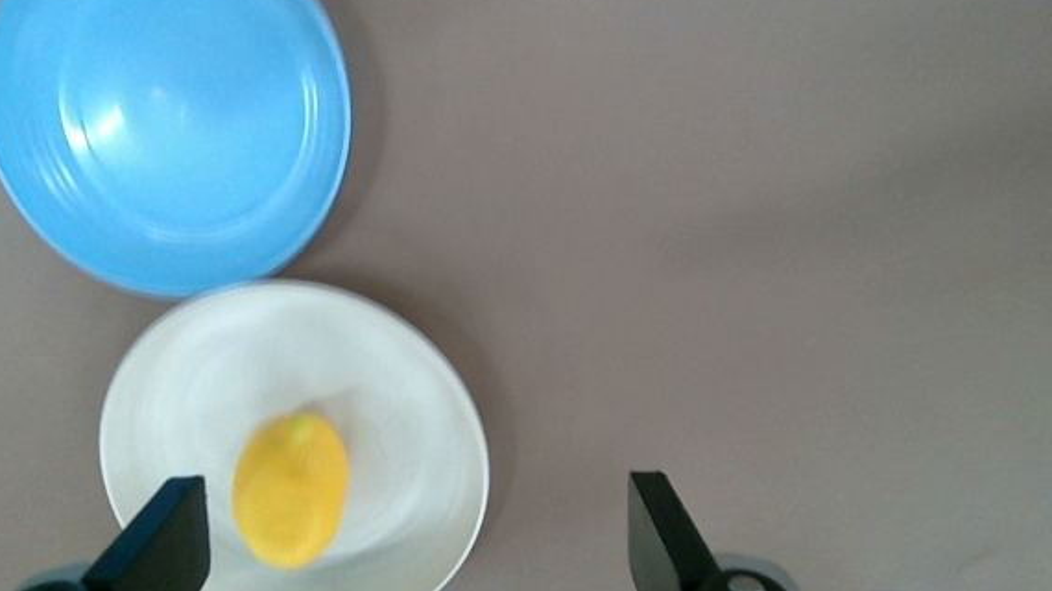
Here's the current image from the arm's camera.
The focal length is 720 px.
<question>distance camera the plate located at (242, 357)
Write numbers in words.</question>
<answer>Sixteen inches</answer>
<question>distance camera the lemon located at (290, 481)
Write numbers in words.</question>
<answer>Fifteen inches</answer>
<question>For a 3.9 inches opening, is the lemon located at (290, 481) narrow enough?</question>
<answer>Yes</answer>
